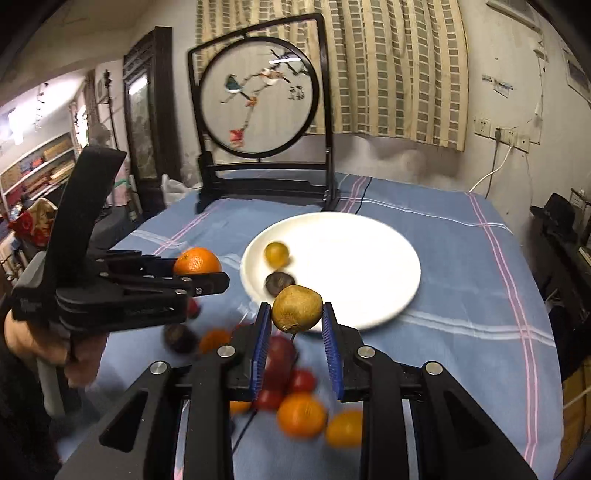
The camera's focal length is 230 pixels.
Where in the image do you see the brownish-green kiwi, and how far from the camera (in m)?

(297, 309), 0.11 m

Give the pixel coordinates of the blue striped tabletop.

(462, 281)

Checking: how far is the point at (133, 327) from my camera right now? Use m. A rough figure will do.

0.10

Give the pixel coordinates of a round white plate.

(369, 266)

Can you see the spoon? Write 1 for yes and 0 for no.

0

